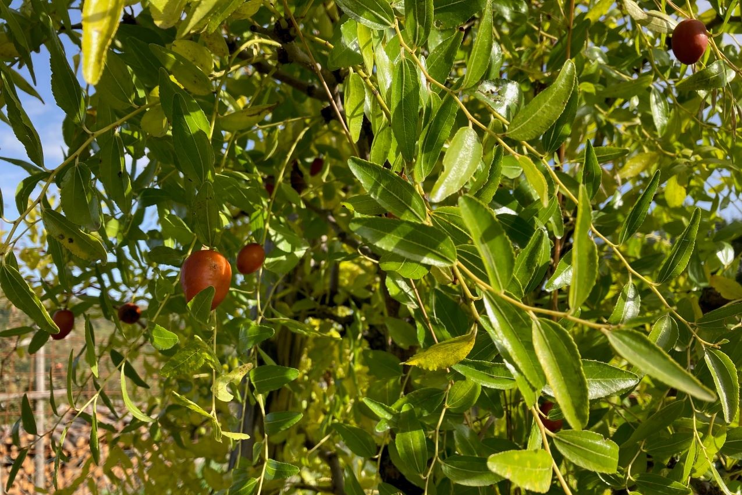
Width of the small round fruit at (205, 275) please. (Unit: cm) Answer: 2.7
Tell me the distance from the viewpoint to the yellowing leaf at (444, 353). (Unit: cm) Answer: 35.2
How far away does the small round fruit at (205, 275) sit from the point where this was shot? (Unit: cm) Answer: 42.7
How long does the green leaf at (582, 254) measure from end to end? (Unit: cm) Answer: 4.5
